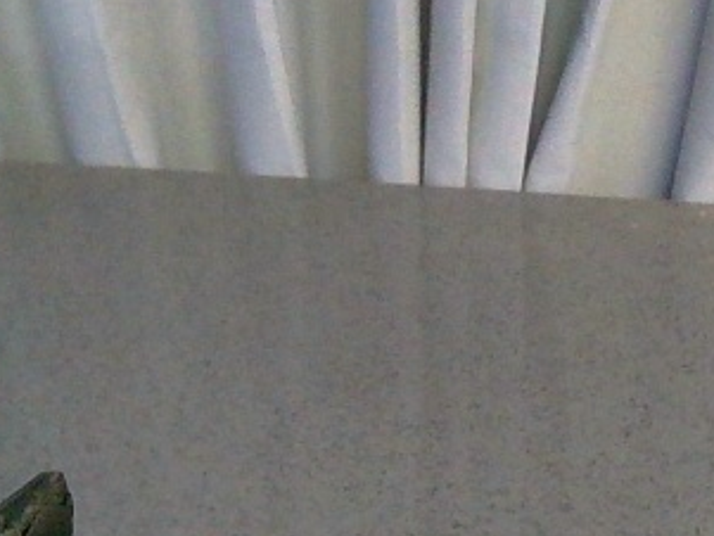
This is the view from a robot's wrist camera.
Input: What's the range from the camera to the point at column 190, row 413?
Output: 19.3 inches.
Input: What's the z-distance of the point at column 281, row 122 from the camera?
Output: It's 27.5 inches away.
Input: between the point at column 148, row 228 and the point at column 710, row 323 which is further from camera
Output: Probably the point at column 148, row 228.
